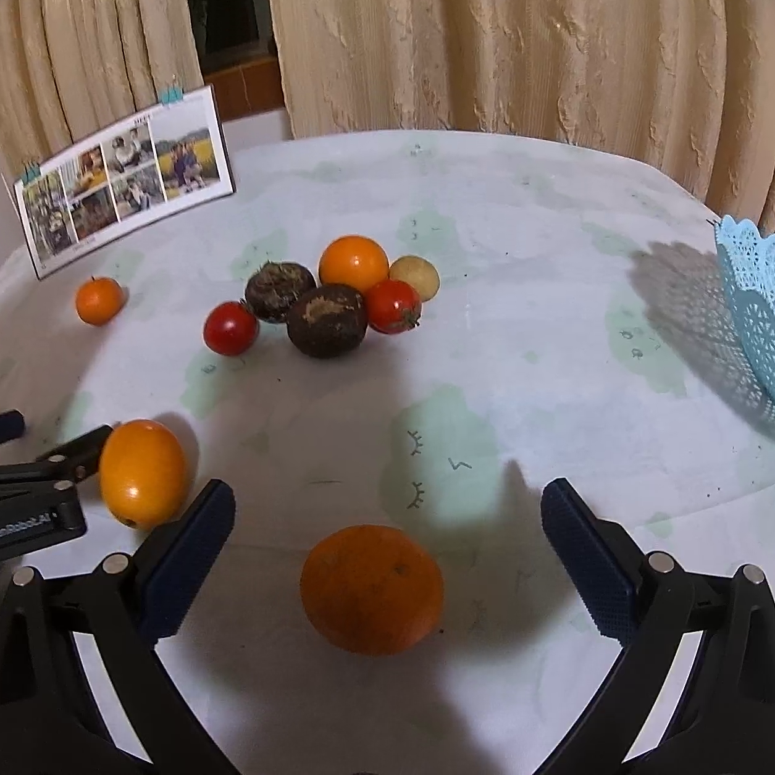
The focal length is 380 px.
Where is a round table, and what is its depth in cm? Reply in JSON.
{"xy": [512, 220], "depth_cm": 26.9}
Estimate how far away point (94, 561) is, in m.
0.113
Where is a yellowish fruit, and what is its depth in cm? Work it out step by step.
Pixel: (416, 276)
Edges: (396, 260), (437, 290)
Apparent size = √((437 − 396)² + (290 − 260)²) = 51 px
True size ≈ 2.8 cm
Distance = focal length × true size / apparent size = 380 × 2.8 / 51 = 20.9 cm
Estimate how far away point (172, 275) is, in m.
0.259
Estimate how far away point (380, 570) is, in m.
0.087
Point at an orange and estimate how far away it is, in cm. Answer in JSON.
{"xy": [371, 588], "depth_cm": 8.4}
